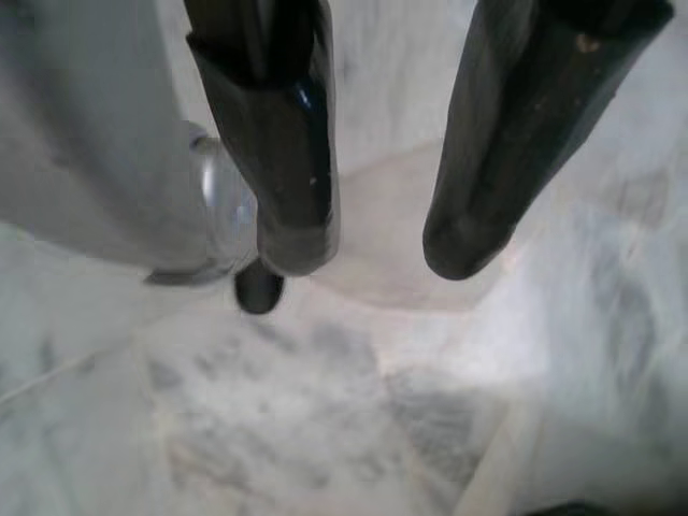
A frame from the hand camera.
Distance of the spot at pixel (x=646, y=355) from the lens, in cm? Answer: 63.9 centimetres or so.
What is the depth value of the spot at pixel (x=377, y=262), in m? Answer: Somewhere near 0.609 metres.
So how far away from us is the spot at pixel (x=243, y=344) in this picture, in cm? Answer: The camera is 59.3 centimetres from the spot at pixel (x=243, y=344).
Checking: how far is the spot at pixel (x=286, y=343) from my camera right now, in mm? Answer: About 597 millimetres.
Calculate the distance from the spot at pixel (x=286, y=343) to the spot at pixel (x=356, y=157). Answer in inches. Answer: Straight line: 11.1 inches.
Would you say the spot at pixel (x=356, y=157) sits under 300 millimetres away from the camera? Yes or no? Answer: no
